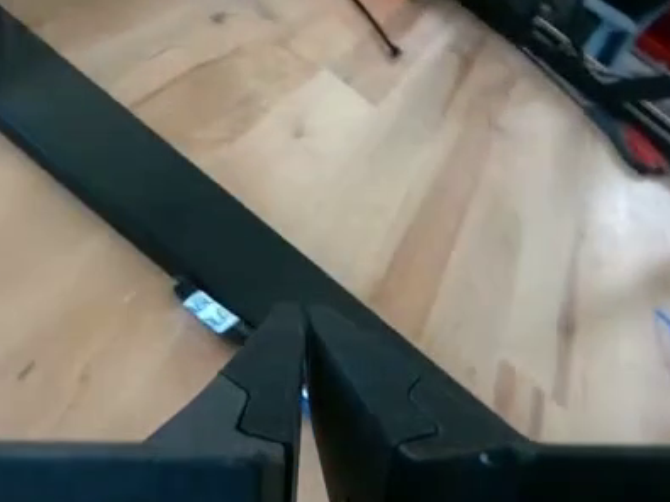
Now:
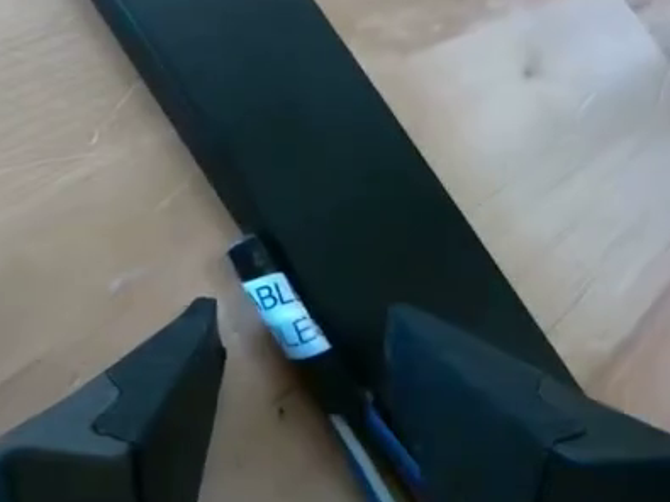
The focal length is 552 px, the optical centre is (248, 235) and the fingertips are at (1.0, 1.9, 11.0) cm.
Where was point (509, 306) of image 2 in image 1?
[324, 281]
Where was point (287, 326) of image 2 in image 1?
[214, 316]
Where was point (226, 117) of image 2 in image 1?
[144, 216]
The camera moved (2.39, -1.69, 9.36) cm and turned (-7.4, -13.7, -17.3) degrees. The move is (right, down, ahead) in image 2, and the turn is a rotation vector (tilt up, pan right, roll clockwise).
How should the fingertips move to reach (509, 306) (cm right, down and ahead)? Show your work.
In image 1: (324, 281)
Lens distortion: small
Corrected for the turn = (324, 281) rotated by (7.4, 13.7, 17.3) degrees = (455, 253)
Disparity in x = 455 - 509 = -54 px
Pixels from centre = 455 - 248 = 207 px
Depth = (focal length × move right - pixels from centre × move ahead) / disparity = (552 × 2.39 - 207 × 9.36) / (-54) = (1319.28 - 1937.52) / (-54) = -618.24 / (-54) = 11.4 cm
Right of the camera = (x - centre x) × depth / focal length = (509 - 248) × 11.4 / 552 = 5.4 cm
Down from the camera = (y - centre y) × depth / focal length = (306 - 235) × 11.4 / 552 = 1.5 cm
Offset = (right, down, depth) - fingertips = (5.4, 1.5, 11.4) - (1.0, 1.9, 11.0) = (4.4, -0.4, 0.4) cm
Between the fingers? maybe
